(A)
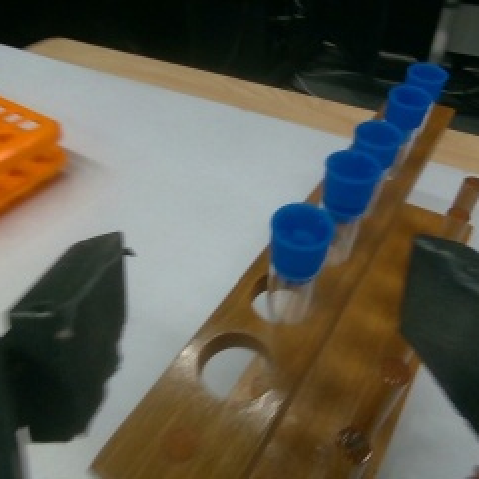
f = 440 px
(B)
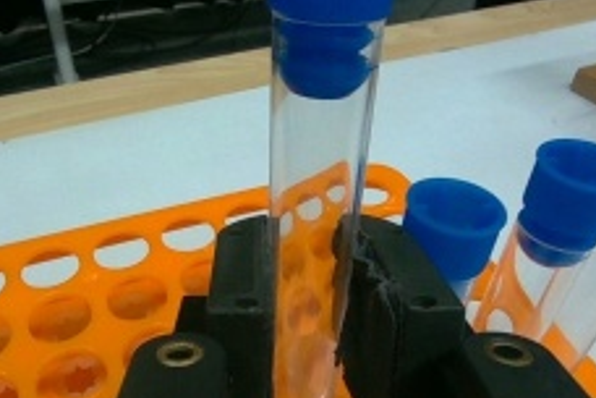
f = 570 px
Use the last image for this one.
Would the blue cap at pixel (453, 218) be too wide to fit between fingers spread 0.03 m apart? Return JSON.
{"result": false}
